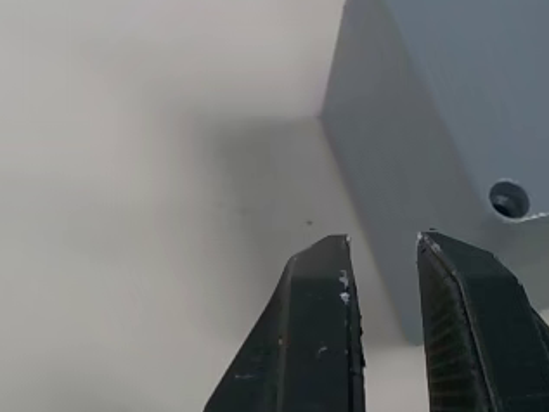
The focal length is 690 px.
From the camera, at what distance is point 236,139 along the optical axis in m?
0.185

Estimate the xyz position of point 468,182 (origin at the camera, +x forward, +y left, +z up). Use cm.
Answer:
(12.3, -3.6, 0.4)

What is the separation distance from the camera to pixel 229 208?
17.4cm

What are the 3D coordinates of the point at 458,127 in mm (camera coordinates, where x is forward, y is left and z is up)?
(128, -35, 15)

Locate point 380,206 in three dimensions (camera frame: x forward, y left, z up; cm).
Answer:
(15.9, -2.5, 0.0)

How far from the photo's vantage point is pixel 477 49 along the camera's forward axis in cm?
13.9

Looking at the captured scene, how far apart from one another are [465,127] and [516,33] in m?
0.031

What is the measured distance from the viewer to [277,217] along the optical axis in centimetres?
17.4

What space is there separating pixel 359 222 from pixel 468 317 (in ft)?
0.325

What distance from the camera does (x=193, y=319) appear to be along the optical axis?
157mm

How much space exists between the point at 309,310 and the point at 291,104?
12.6cm

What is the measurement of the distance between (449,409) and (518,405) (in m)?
0.013

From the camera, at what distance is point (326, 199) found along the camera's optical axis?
0.177 meters

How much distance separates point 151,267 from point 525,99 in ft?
0.300

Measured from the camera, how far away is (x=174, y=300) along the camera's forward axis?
15.9cm

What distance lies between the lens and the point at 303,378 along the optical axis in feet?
0.214

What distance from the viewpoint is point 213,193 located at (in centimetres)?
17.5

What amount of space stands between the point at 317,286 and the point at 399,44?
0.070 metres
